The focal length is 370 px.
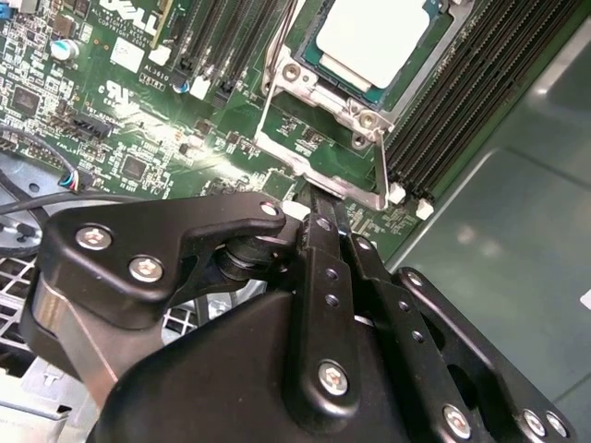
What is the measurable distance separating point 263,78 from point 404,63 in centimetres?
7.0

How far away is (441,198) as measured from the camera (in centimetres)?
22.2

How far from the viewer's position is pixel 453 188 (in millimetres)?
218

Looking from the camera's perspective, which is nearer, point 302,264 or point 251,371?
point 251,371

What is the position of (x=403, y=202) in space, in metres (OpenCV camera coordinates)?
(0.062, -0.010, 0.207)

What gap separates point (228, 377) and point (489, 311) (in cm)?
14.0

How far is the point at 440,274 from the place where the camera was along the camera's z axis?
0.653 ft

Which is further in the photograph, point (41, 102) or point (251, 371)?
point (41, 102)

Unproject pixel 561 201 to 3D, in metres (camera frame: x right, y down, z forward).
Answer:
(0.114, -0.008, 0.153)

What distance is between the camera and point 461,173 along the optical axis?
0.712 ft

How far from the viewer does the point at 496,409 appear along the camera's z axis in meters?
0.084

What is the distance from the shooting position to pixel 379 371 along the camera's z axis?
0.255 ft

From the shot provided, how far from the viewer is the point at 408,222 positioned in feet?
0.758

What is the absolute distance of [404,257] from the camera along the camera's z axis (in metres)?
0.234

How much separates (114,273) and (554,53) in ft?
0.758

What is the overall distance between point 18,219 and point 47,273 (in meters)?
0.206

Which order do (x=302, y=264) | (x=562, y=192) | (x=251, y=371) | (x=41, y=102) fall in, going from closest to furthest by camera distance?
(x=251, y=371), (x=302, y=264), (x=562, y=192), (x=41, y=102)

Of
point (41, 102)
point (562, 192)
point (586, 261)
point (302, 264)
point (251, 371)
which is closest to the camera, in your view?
point (251, 371)

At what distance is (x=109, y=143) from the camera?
0.196 metres

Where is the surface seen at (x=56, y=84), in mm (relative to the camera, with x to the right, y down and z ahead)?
(-118, -67, 180)

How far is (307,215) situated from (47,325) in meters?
0.081

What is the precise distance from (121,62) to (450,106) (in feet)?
0.560

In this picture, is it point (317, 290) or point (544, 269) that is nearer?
point (317, 290)
